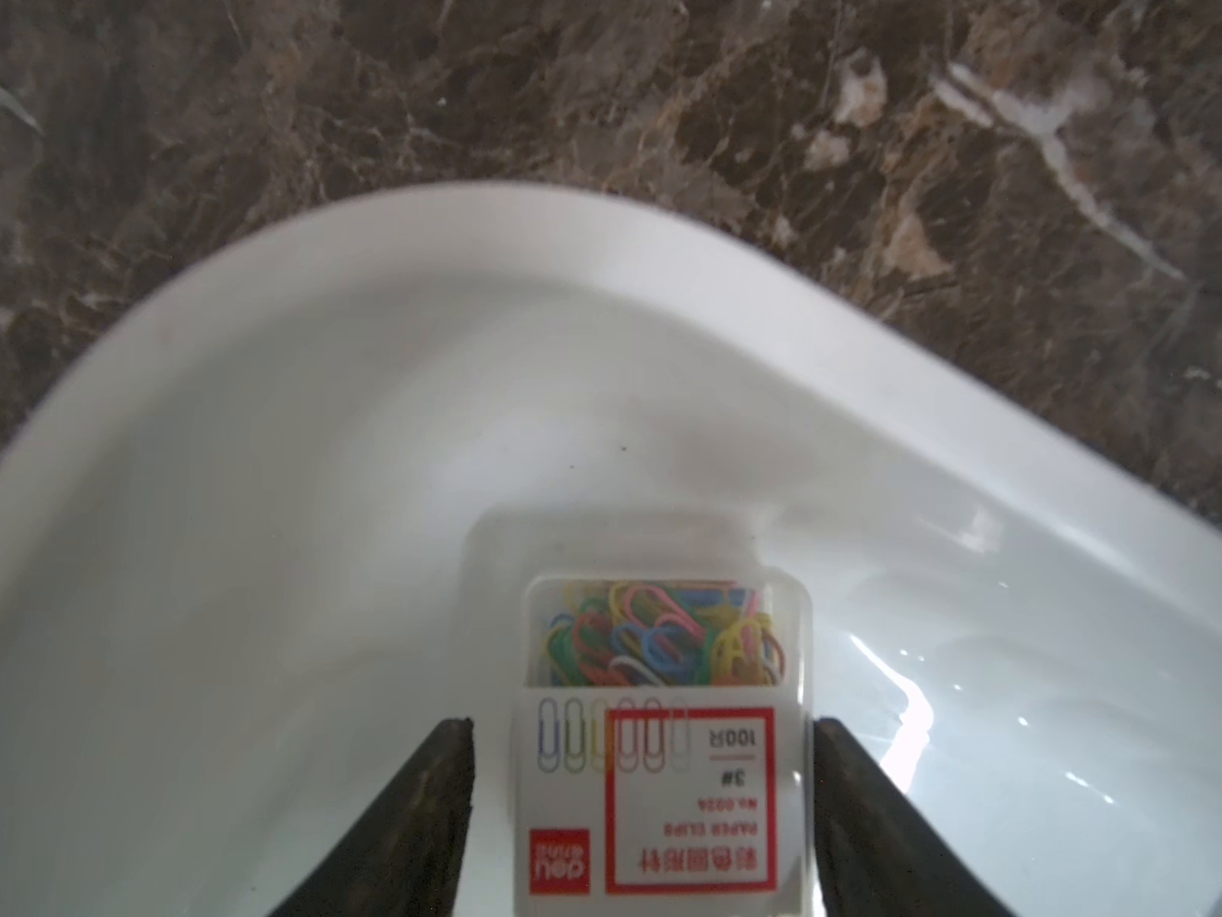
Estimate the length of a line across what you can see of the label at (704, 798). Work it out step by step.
Physical size: about 2.7 cm
Edges: (605, 800), (775, 798)
Apparent size = sqrt((775 - 605)^2 + (800 - 798)^2) = 170 px
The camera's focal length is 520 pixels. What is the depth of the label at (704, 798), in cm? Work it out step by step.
Depth = focal length * physical size / apparent size = 520 * 2.7 / 170 = 8.3 cm
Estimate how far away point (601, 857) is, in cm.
8.2
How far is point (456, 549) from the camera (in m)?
0.111
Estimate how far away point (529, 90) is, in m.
0.119
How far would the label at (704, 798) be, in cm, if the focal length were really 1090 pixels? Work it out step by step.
Depth = focal length * physical size / apparent size = 1090 * 2.7 / 170 = 17.3 cm
